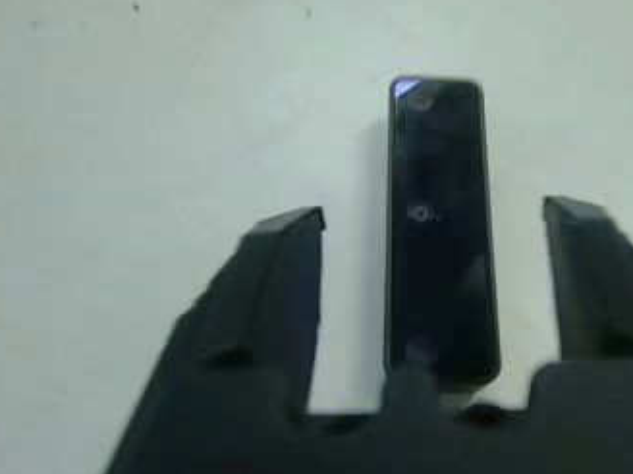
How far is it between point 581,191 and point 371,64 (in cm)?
7.9

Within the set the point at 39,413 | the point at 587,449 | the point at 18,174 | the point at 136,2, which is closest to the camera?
the point at 587,449

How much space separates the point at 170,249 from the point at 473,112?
9.1cm

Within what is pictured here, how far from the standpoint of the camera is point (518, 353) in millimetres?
144

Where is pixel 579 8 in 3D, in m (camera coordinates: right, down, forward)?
(0.093, -0.082, 0.192)

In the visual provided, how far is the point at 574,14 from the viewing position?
7.50 inches

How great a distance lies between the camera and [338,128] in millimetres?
178

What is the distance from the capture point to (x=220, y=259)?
16.3 centimetres

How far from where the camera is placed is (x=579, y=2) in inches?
7.58

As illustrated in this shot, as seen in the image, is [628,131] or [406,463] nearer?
[406,463]

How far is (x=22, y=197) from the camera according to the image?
17.7 cm

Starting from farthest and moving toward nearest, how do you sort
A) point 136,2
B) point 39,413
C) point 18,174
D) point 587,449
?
1. point 136,2
2. point 18,174
3. point 39,413
4. point 587,449

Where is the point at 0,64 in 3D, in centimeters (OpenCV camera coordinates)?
(-9.6, -5.4, 19.8)

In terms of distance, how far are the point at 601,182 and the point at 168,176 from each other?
0.419 ft

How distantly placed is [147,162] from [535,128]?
0.385ft

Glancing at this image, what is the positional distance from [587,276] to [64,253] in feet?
0.45

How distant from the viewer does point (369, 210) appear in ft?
0.54

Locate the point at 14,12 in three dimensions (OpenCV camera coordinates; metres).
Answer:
(-0.097, -0.073, 0.208)

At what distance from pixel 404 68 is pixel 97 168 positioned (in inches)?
3.82

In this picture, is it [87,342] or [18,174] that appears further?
[18,174]

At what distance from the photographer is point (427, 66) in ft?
0.61

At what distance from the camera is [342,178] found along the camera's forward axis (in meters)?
0.17

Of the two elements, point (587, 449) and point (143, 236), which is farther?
point (143, 236)
